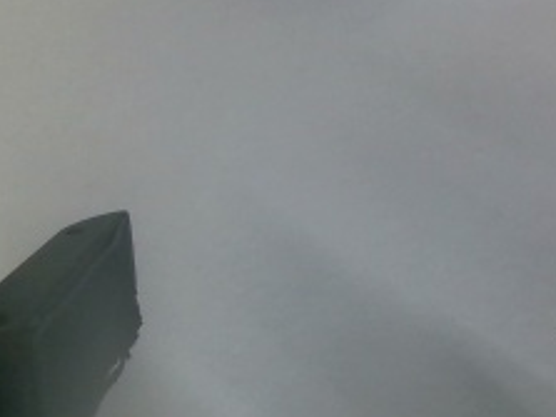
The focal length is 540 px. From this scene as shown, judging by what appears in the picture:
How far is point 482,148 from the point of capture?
0.516 feet

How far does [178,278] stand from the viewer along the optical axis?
0.152 m

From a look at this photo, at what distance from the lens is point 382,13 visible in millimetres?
192

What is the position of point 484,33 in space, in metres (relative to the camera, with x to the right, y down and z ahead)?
(0.070, -0.059, 0.180)

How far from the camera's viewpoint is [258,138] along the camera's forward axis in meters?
0.172

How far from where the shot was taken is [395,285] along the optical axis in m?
0.141

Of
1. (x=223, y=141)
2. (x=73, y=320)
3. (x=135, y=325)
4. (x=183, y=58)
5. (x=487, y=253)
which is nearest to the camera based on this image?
(x=73, y=320)

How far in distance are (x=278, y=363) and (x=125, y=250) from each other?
0.060m

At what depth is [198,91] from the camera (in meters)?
0.187

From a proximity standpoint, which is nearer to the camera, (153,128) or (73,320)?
(73,320)

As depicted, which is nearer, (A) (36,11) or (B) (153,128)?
(B) (153,128)

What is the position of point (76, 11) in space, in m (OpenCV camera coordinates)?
(-0.080, -0.079, 0.219)

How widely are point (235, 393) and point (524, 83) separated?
0.127m

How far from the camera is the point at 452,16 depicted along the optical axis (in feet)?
0.612

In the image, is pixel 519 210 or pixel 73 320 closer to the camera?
pixel 73 320

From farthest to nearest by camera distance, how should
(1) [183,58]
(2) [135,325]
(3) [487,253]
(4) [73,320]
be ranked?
(1) [183,58]
(3) [487,253]
(2) [135,325]
(4) [73,320]

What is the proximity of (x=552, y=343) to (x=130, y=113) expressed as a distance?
14.5cm

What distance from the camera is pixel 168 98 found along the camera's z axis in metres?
0.187

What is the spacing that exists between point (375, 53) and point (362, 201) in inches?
2.31

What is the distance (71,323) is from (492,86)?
0.477 ft

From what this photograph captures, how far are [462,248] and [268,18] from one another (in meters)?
0.112

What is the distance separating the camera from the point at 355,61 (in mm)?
183

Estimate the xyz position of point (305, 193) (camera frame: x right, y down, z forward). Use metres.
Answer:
(0.008, -0.004, 0.159)
